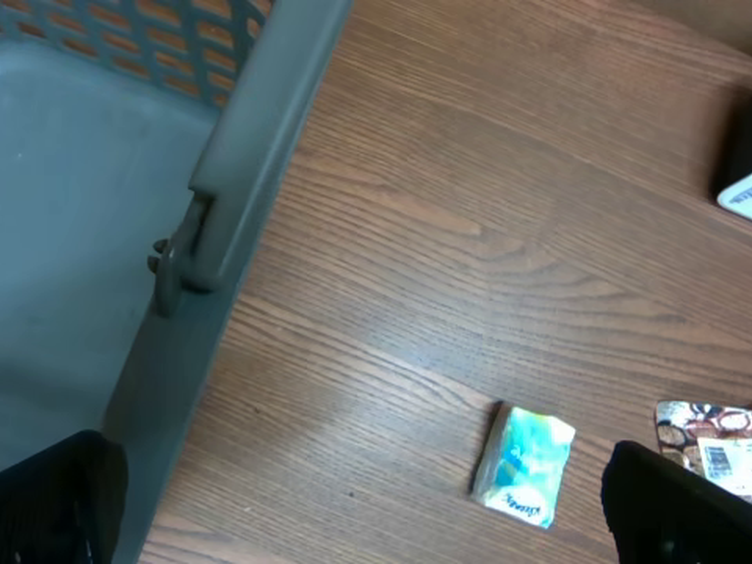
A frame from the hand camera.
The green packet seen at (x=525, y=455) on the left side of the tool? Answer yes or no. no
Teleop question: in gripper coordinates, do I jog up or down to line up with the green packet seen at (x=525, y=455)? down
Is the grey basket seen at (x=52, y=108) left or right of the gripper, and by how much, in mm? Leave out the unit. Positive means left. 230
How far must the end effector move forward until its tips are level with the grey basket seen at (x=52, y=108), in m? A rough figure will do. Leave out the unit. 0.33
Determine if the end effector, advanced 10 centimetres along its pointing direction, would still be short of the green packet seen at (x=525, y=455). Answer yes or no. yes
